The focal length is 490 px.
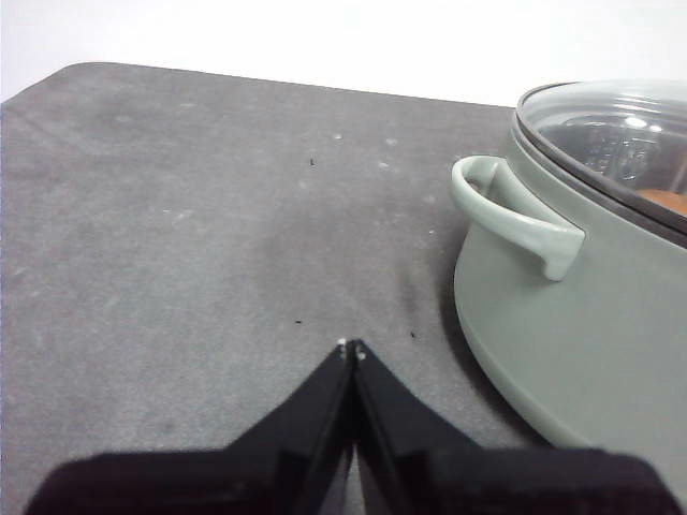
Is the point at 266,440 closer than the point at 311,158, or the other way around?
the point at 266,440

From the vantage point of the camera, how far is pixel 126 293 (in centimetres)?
31.3

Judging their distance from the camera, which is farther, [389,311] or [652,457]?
[389,311]

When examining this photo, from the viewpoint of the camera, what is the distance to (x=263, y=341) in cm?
29.4

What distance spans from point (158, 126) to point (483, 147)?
0.38 meters

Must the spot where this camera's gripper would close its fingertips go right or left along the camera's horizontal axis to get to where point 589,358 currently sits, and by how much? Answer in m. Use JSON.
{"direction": "right", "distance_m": 0.098}

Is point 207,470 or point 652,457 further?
point 652,457

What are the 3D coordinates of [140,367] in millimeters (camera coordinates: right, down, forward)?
(-115, 60, 267)

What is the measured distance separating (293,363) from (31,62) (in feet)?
2.29

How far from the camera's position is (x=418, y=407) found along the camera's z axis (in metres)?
0.09

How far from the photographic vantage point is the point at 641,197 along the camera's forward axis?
0.18 meters

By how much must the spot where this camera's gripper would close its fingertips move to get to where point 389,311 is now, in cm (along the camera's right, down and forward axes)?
(2.5, 0.9, 19.7)

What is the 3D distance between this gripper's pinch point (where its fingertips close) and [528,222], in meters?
0.10

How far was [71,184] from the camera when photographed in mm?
417

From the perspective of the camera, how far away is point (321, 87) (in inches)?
28.71

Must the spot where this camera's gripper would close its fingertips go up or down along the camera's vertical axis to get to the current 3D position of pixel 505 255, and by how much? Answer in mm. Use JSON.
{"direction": "up", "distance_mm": 28}

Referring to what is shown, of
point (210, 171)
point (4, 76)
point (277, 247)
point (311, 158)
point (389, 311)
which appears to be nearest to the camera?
point (389, 311)

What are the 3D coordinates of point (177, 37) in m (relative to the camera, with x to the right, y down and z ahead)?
(-0.247, -0.315, 0.695)

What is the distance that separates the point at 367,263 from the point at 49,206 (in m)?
0.25

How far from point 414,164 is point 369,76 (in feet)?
0.86

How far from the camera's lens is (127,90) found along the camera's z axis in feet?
2.04

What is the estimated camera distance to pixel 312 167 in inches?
19.65

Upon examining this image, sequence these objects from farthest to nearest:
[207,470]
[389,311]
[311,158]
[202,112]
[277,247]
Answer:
[202,112] → [311,158] → [277,247] → [389,311] → [207,470]

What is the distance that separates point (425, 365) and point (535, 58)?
1.981 ft

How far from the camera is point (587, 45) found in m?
0.71

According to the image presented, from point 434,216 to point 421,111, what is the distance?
29.7 centimetres

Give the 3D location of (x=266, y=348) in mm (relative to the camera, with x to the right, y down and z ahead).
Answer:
(-50, 53, 289)
